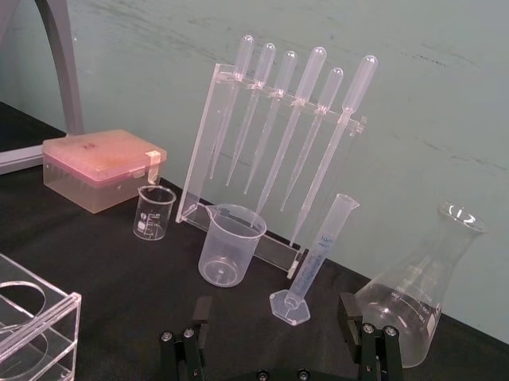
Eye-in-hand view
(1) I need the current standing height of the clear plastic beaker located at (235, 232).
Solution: approximately 68 millimetres
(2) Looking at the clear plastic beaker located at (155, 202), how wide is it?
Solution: approximately 33 millimetres
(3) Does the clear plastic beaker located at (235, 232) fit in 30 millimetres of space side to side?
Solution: nope
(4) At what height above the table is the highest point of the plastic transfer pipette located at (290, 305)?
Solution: approximately 129 millimetres
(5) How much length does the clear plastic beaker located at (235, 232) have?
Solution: approximately 82 millimetres
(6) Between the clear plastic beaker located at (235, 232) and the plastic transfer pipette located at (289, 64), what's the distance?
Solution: approximately 174 millimetres
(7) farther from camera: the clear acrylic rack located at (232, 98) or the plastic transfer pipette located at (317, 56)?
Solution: the clear acrylic rack
